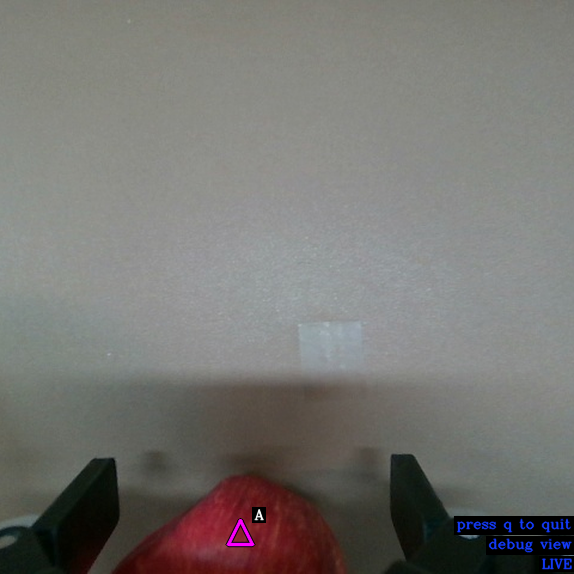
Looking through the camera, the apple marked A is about 5.2 in away.
